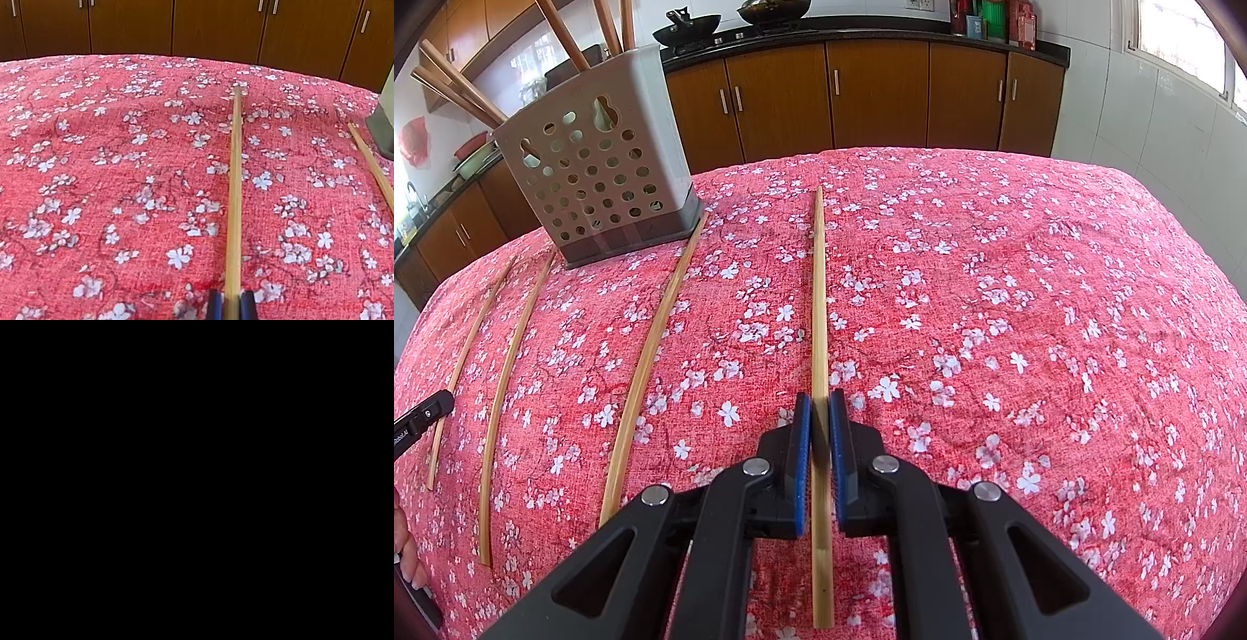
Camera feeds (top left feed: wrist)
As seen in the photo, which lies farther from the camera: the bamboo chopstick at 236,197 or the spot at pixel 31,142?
The spot at pixel 31,142 lies farther out.
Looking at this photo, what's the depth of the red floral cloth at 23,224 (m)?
That's 0.144 m.
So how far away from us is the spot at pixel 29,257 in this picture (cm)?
Estimated at 13.0 cm.
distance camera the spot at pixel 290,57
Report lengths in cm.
That's 130.3 cm.
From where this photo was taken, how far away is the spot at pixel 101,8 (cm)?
About 124.0 cm from the camera.
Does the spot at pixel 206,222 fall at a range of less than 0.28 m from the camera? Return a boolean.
True
